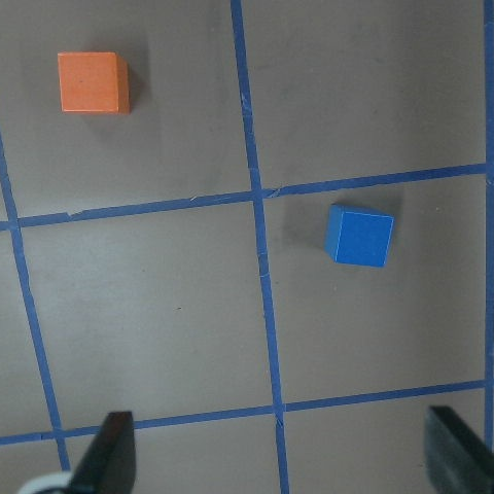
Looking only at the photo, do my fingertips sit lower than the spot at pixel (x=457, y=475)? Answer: no
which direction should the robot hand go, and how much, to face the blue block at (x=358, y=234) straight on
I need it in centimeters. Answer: 9.7 to the right and 3.8 up
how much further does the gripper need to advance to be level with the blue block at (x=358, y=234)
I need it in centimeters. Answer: 29.3
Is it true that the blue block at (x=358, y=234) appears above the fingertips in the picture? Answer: yes
